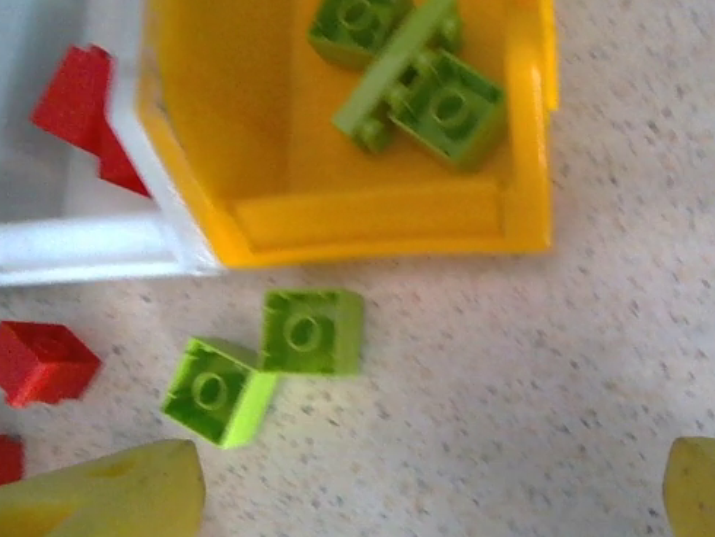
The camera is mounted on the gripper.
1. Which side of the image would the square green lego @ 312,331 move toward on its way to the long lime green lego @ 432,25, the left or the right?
right
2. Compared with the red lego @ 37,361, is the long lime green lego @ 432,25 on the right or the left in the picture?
right
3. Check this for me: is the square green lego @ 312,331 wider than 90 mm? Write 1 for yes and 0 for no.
0
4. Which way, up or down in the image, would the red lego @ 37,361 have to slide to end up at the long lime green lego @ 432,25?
up
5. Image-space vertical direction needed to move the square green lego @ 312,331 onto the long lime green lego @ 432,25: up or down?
up
